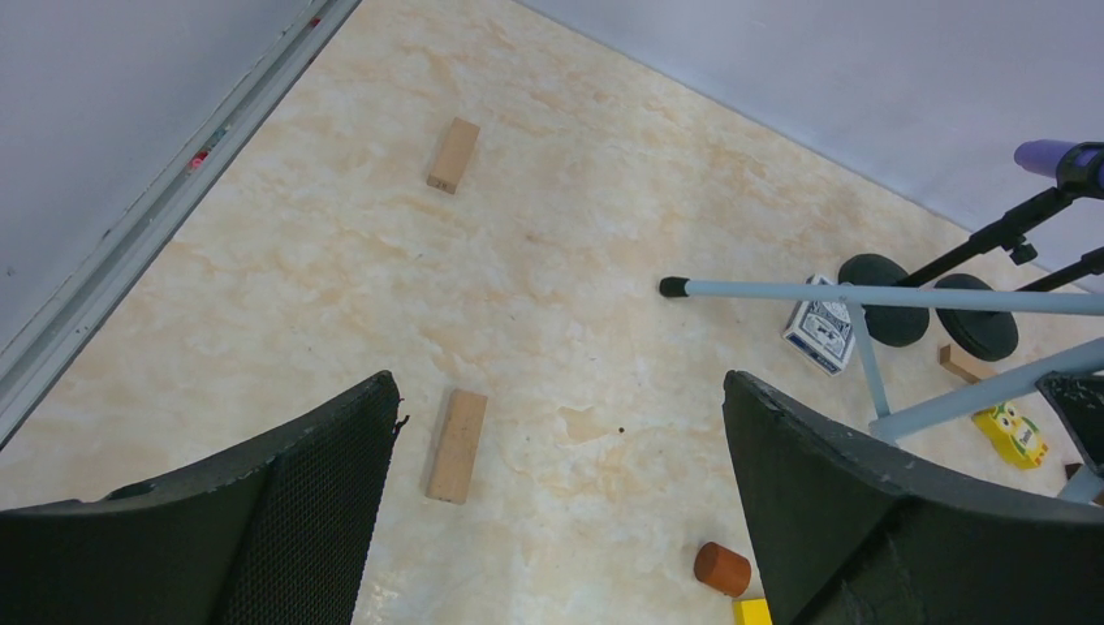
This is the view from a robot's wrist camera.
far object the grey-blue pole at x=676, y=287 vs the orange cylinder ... grey-blue pole
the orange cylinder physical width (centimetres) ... 3.9
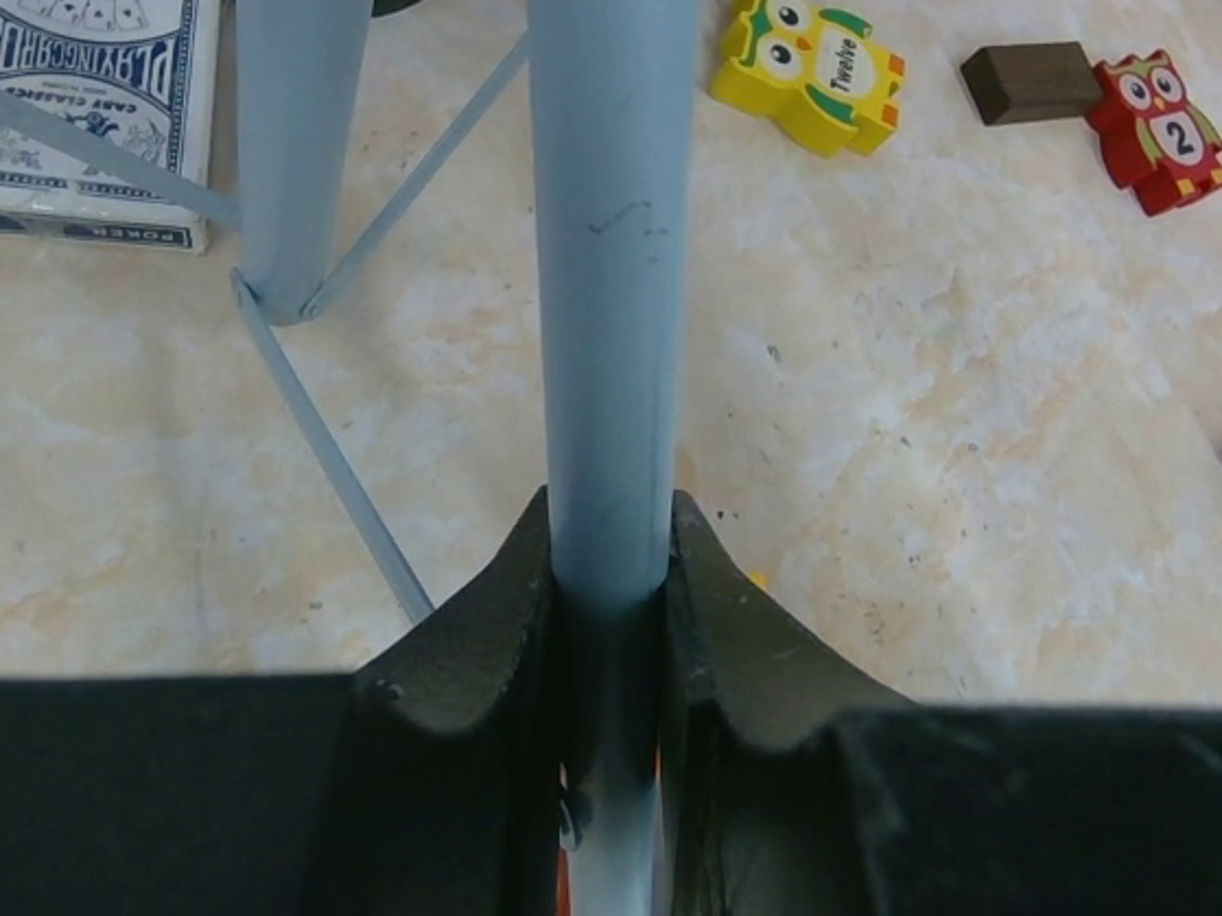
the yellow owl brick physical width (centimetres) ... 7.0
